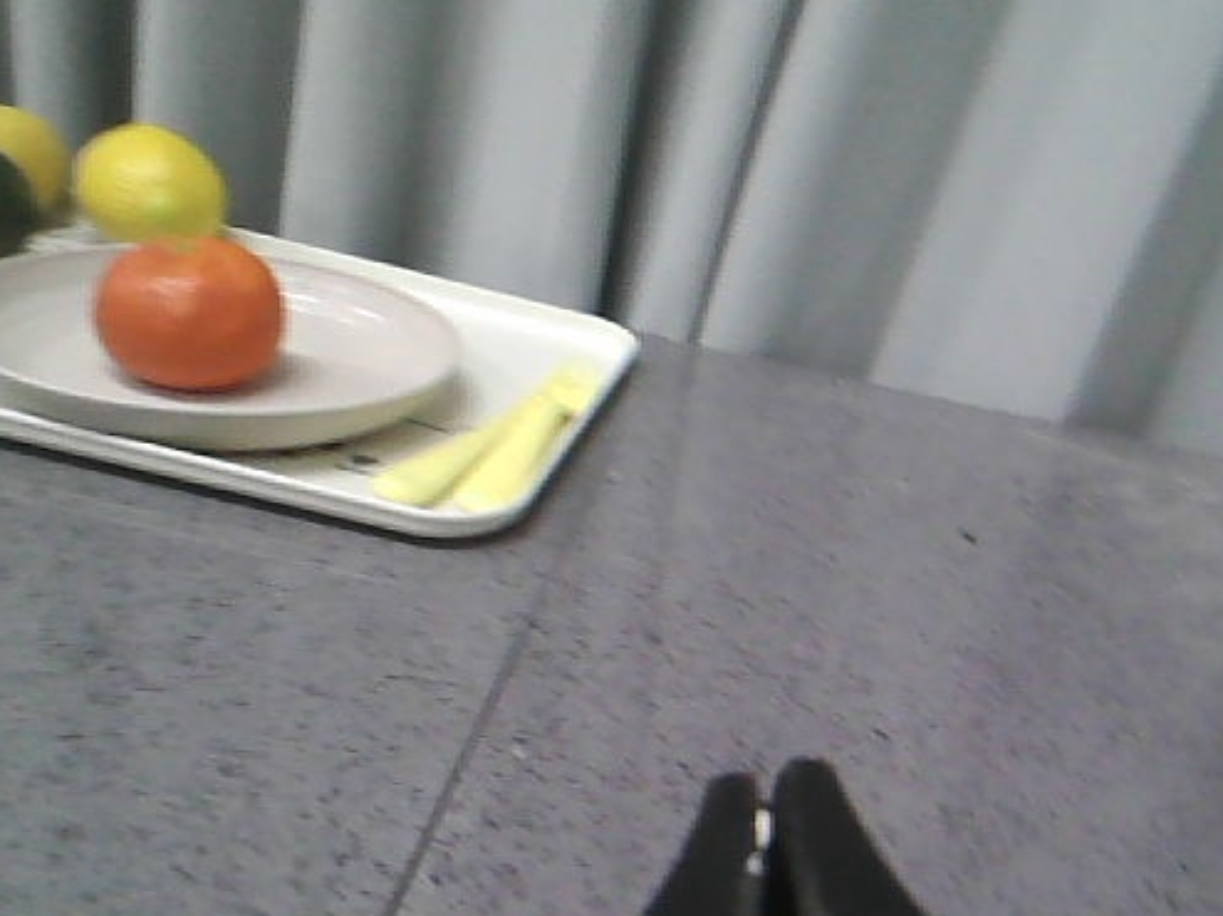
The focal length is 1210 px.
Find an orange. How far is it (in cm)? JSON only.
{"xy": [189, 313], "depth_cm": 48.6}
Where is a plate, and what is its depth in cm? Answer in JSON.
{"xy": [365, 355], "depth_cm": 59.1}
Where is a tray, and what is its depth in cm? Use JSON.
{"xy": [513, 337], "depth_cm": 67.6}
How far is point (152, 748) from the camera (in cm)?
32.2
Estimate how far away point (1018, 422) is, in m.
0.709
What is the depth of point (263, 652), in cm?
36.9
